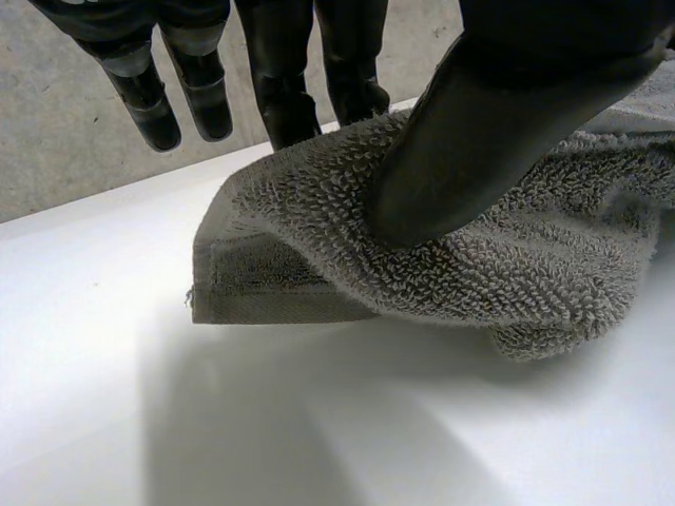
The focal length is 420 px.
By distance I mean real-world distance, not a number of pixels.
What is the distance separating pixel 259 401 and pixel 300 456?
34 mm

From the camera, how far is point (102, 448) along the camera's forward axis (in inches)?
6.49

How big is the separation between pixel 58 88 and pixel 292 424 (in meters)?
0.611

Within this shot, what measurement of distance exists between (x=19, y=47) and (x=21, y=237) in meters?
0.263

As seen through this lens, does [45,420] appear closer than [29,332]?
Yes

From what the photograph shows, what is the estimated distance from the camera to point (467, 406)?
155 millimetres

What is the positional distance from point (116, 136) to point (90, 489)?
1.895 feet

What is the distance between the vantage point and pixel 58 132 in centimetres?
57.2

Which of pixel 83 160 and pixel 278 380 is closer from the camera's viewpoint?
pixel 278 380

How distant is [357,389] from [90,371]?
0.461 feet

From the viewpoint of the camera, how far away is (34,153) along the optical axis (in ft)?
1.862

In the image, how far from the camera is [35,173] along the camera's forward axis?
22.66 inches

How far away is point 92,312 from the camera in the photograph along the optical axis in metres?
0.264

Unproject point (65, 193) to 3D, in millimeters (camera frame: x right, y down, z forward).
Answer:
(-399, -92, 600)

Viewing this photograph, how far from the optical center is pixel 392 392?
0.166 m

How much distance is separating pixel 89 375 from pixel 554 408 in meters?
0.213

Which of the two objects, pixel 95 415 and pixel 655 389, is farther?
pixel 95 415

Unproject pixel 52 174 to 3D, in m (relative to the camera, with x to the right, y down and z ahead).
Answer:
(-0.408, -0.117, 0.585)

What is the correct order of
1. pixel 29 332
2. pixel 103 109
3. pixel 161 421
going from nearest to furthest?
pixel 161 421 < pixel 29 332 < pixel 103 109

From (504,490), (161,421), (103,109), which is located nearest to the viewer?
(504,490)

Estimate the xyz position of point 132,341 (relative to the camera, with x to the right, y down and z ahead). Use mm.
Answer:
(-114, 47, 229)

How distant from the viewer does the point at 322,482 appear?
0.453ft

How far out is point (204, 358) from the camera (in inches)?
8.04
